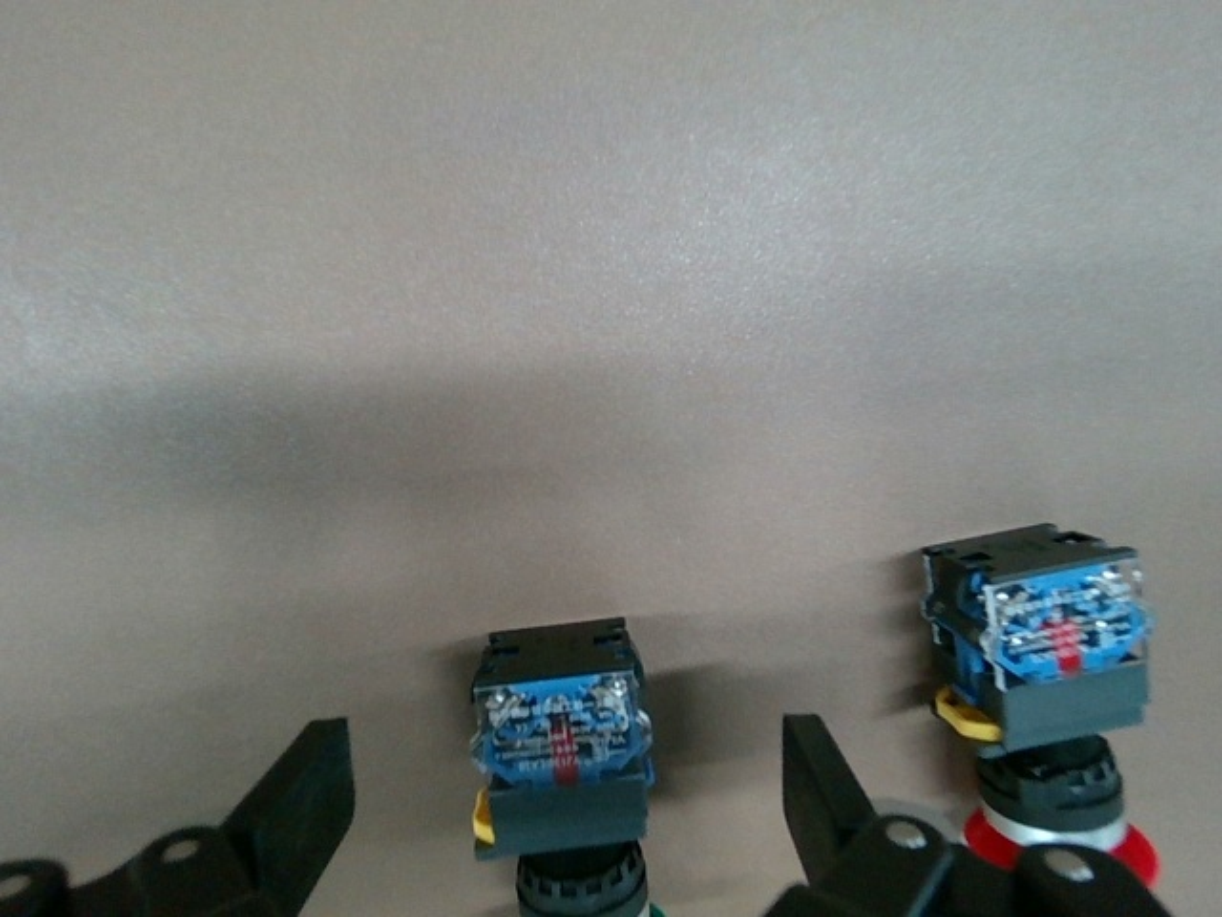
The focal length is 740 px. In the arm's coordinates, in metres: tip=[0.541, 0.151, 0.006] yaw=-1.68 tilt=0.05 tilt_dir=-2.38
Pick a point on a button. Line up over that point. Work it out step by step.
Button: at (558, 765)
Where the gripper would land: (566, 730)
Offset right in the image ~ -0.001 m
Offset up in the image ~ 0.001 m
Image right, in the arm's axes = (cos(yaw), sin(yaw)) = (cos(-1.68), sin(-1.68)) = (-0.109, -0.994)
Image up, in the arm's axes = (-sin(yaw), cos(yaw)) = (0.994, -0.109)
Move = offset right * image right + offset up * image up = -0.001 * (-0.109, -0.994) + 0.001 * (0.994, -0.109) = (0.001, 0.001) m
New position = tip + move = (0.541, 0.151) + (0.001, 0.001) = (0.542, 0.152) m
Length of the move = sqrt(0.001**2 + 0.001**2) = 0.001 m
Lined up to begin with (within 0.02 m)? 0.001 < 0.02, so yes
